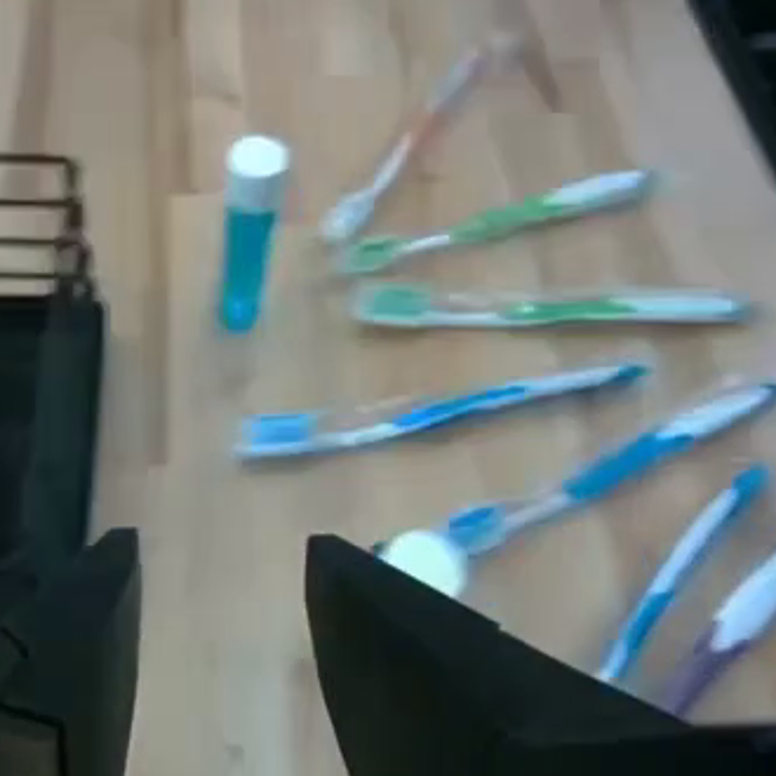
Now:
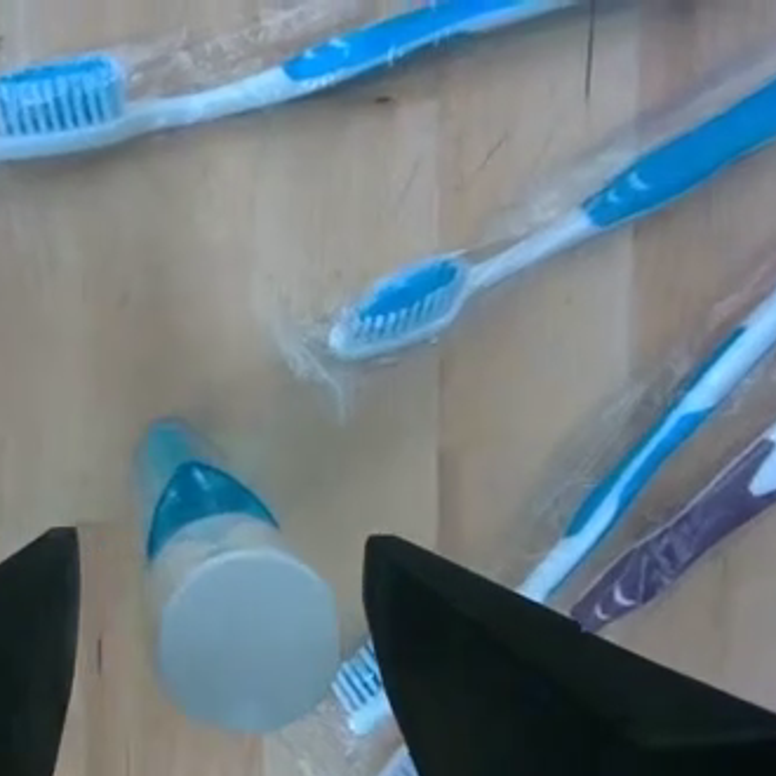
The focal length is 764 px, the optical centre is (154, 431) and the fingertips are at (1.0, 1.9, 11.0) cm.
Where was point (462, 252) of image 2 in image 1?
[498, 510]
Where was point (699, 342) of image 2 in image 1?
[653, 561]
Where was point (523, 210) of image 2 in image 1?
[528, 492]
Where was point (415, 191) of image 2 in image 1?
[464, 480]
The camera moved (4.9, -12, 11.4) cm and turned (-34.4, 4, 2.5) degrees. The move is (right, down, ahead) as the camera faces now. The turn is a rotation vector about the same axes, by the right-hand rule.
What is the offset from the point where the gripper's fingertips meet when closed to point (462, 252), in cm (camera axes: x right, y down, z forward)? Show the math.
Same point in image 1: (498, 510)
Lens distortion: small
With the camera's turn undone = (498, 510) rotated by (34.4, -4, -2.5) degrees = (468, 5)
Shift in y = 5 - 252 = -247 px
Pixels from centre = 5 - 431 = -426 px
Depth = (focal length * move down - pixels from centre * move ahead) / shift = (764 * (-12) - (-426) * 11.4) / (-247) = (-9168 - (-4856.4)) / (-247) = -4311.6 / (-247) = 17.5 cm
Right of the camera = (x - centre x) * depth / focal length = (462 - 154) * 17.5 / 764 = 7.1 cm
Down from the camera = (y - centre y) * depth / focal length = (252 - 431) * 17.5 / 764 = -4.1 cm
Offset = (right, down, depth) - fingertips = (7.1, -4.1, 17.5) - (1.0, 1.9, 11.0) = (6.1, -6.0, 6.5) cm
Would the fingertips close on that exact spot? no
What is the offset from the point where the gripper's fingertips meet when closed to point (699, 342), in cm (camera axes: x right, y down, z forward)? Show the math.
Same point in image 1: (653, 561)
Lens distortion: small
With the camera's turn undone = (653, 561) rotated by (34.4, -4, -2.5) degrees = (616, 60)
Shift in y = 60 - 342 = -282 px
Pixels from centre = 60 - 431 = -371 px
Depth = (focal length * move down - pixels from centre * move ahead) / shift = (764 * (-12) - (-371) * 11.4) / (-282) = (-9168 - (-4229.4)) / (-282) = -4938.6 / (-282) = 17.5 cm
Right of the camera: about 12.7 cm
Down from the camera: about -2.1 cm
Offset = (right, down, depth) - fingertips = (12.7, -2.1, 17.5) - (1.0, 1.9, 11.0) = (11.7, -4.0, 6.5) cm
Would the fingertips close on that exact spot? no
